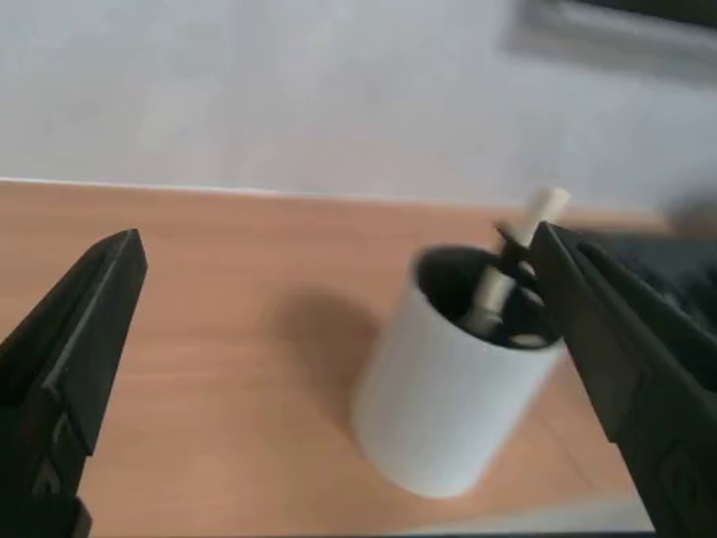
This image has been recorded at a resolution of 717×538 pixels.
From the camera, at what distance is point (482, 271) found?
0.465 metres

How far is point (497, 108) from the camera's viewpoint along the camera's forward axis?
923mm

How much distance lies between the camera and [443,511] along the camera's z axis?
489mm

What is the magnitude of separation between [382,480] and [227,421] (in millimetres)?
156

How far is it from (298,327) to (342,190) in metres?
0.386

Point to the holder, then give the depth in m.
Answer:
(451, 380), 0.419 m

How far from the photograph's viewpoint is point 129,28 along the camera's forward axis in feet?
2.124

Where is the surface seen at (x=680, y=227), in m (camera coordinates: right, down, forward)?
(0.729, -0.094, 1.243)

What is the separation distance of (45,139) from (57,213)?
0.494 feet

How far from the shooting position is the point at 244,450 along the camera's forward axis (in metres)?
0.464

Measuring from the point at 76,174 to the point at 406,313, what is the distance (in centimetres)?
58.7

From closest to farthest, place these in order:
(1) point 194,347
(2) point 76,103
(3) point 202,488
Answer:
(3) point 202,488 < (1) point 194,347 < (2) point 76,103

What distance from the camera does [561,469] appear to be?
0.576 metres

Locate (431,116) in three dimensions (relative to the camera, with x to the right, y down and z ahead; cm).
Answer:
(12.1, -25.8, 89.2)

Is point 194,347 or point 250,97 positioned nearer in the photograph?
point 194,347

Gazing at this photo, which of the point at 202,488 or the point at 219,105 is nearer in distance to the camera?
the point at 202,488

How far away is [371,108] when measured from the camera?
0.846 metres

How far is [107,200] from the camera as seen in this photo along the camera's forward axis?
69.8 centimetres
